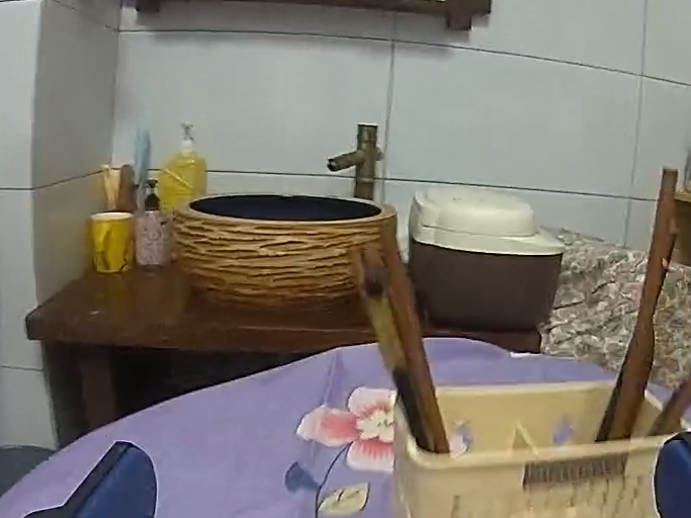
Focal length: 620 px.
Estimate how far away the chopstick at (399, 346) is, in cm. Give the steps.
True size ~ 9.3 cm
Endpoints: (371, 243), (429, 451)
Size in pixels = sqrt((429 - 371)**2 + (451 - 243)**2) = 216 px
Distance from the camera = focal length * true size / size in pixels = 620 * 9.3 / 216 = 26.7 cm
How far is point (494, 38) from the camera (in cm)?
129.0
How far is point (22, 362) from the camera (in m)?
0.880
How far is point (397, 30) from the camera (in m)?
1.256
